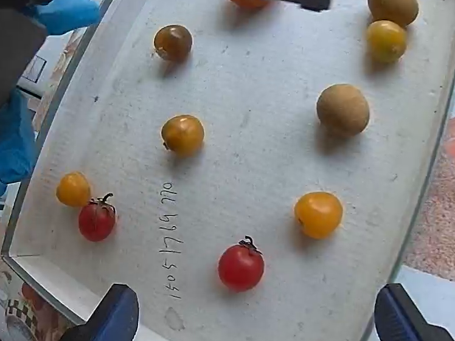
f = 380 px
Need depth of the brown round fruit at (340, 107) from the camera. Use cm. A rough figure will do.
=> 16 centimetres.
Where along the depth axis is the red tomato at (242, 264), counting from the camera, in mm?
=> 170 millimetres.
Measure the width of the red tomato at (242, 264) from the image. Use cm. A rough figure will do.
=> 2 centimetres.
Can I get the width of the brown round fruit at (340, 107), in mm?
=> 25 millimetres.
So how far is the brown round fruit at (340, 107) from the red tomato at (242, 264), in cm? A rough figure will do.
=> 8 centimetres.
